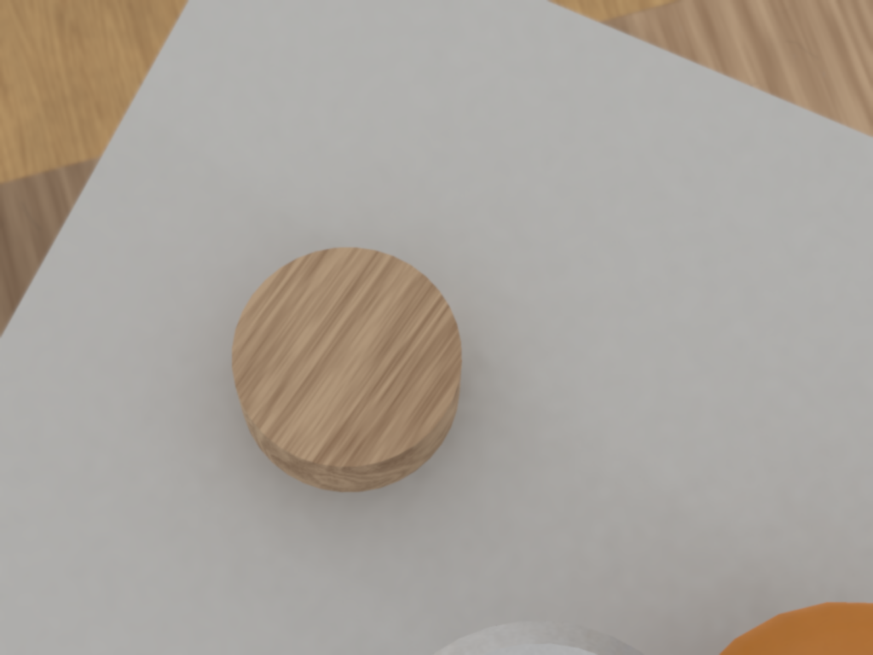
[request] i need the depth for the cylinder at <348, 368>
A) 711 mm B) 265 mm C) 434 mm D) 162 mm
[reply] C) 434 mm
[request] The spot at pixel <394, 443> — depth?
A) 429 mm B) 233 mm
[reply] A) 429 mm
[request] Which one is more in the foreground, the spot at pixel <794, 486> or the spot at pixel <37, 104>?
A) the spot at pixel <37, 104> B) the spot at pixel <794, 486>
[reply] B) the spot at pixel <794, 486>
[request] How far does the spot at pixel <121, 91> lie from the point of view of this shot?
A) 1367 mm B) 613 mm C) 2041 mm D) 915 mm
[reply] C) 2041 mm
[request] how far the spot at pixel <37, 104> from the cylinder at <348, 368>
A) 2588 mm B) 1658 mm C) 1063 mm D) 4040 mm
[reply] B) 1658 mm
[request] how far apart the spot at pixel <121, 91> and the spot at pixel <455, 339>
A) 1650 mm B) 839 mm
[reply] A) 1650 mm
